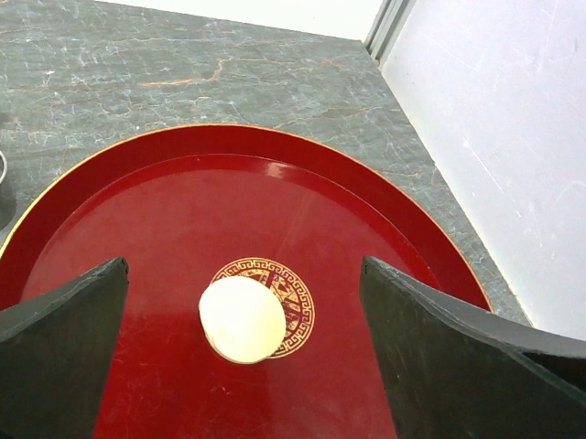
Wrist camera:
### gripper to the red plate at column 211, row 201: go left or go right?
left

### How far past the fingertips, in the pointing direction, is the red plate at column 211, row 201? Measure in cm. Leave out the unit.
12

